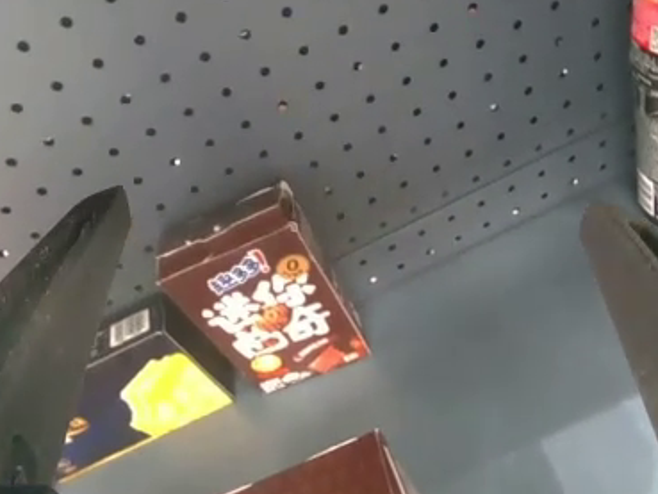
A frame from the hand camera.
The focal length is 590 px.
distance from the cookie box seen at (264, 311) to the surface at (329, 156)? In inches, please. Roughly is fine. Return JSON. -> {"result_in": 4}
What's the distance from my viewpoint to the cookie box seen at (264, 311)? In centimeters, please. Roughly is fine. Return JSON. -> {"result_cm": 39}
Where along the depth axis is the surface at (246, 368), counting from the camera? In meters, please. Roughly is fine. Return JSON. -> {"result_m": 0.43}
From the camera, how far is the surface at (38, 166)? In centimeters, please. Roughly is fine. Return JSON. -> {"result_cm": 33}
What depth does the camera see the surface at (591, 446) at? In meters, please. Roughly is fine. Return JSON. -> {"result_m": 0.35}
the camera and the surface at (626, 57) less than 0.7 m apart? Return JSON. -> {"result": true}
